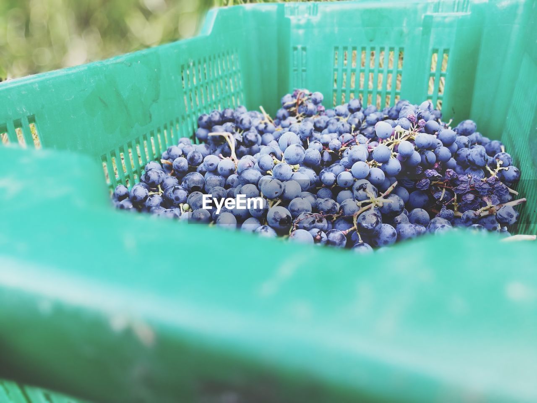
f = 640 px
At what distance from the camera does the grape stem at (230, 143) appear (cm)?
45.8 centimeters
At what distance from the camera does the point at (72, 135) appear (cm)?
38.4 centimeters
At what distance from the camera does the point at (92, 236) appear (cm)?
21.1 centimeters
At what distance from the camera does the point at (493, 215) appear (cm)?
38.8 centimeters
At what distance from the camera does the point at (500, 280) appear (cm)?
20.3 centimeters
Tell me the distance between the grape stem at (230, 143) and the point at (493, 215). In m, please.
0.186 meters
